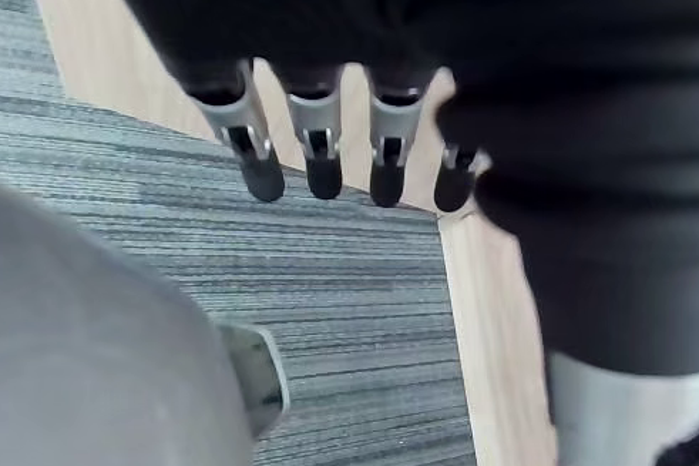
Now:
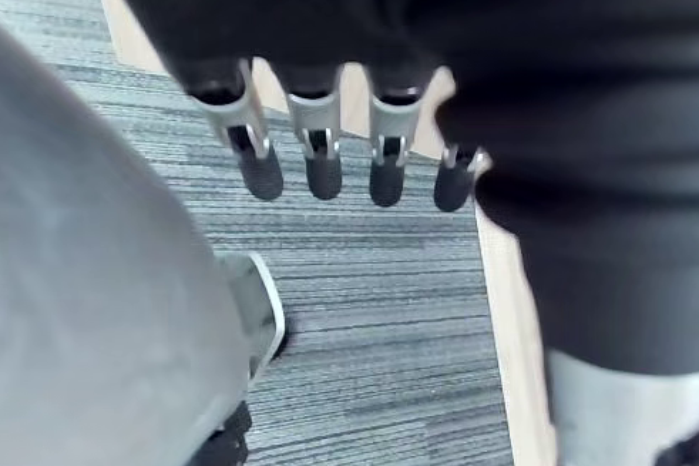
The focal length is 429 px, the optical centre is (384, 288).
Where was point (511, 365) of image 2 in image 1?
[482, 412]
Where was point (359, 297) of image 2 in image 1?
[323, 342]
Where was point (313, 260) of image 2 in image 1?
[275, 303]
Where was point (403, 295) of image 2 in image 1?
[370, 340]
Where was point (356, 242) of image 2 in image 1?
[321, 285]
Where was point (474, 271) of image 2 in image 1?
[443, 314]
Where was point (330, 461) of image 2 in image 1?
out of view
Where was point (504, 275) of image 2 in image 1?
[474, 319]
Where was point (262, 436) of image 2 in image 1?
out of view
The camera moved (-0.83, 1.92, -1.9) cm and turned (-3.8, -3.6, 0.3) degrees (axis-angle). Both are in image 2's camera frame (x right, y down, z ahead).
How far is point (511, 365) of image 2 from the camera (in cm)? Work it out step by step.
Same point in image 1: (482, 412)
Lens distortion: small
Corrected for the turn = (482, 412) rotated by (3.8, 3.6, -0.3) degrees = (509, 383)
Parallax in y = 383 - 365 = 18 px
Pixels from centre = 383 - 288 = 95 px
Depth = (focal length * move down - pixels from centre * move ahead) / parallax = (429 * 1.92 - 95 * (-1.9)) / 18 = (823.68 - (-180.5)) / 18 = 1004.18 / 18 = 55.8 cm
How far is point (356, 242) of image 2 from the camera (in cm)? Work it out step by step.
Same point in image 1: (321, 285)
Lens distortion: small
Corrected for the turn = (321, 285) rotated by (3.8, 3.6, -0.3) degrees = (348, 257)
Parallax in y = 257 - 242 = 15 px
Pixels from centre = 257 - 288 = -31 px
Depth = (focal length * move down - pixels from centre * move ahead) / parallax = (429 * 1.92 - (-31) * (-1.9)) / 15 = (823.68 - 58.9) / 15 = 764.78 / 15 = 51.0 cm
